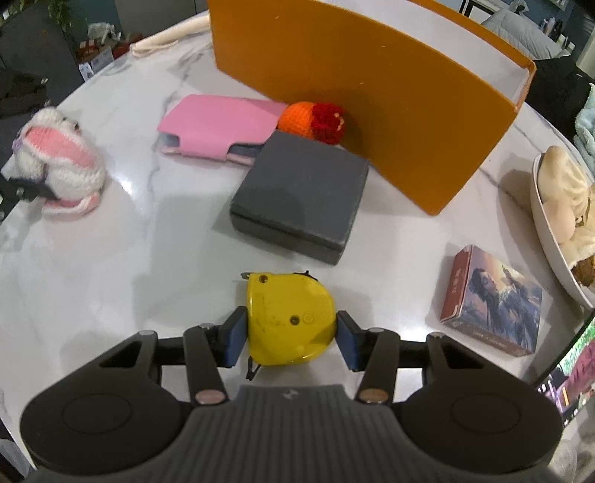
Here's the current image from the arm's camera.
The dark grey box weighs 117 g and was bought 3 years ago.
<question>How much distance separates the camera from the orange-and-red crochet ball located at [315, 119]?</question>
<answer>18.4 cm</answer>
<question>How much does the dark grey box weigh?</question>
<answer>The dark grey box weighs 117 g.</answer>
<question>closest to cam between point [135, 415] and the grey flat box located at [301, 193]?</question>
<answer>point [135, 415]</answer>
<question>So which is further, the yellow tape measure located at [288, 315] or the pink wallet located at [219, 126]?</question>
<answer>the pink wallet</answer>
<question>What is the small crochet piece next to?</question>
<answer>The large orange box</answer>
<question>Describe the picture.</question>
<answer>A black gripper holds a yellow tape measure over a white marbled table with a dark grey box, a pink item, a small crochet piece, a small picture box, a plush toy and a large orange box.</answer>
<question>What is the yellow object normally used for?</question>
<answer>Measuring lengths</answer>
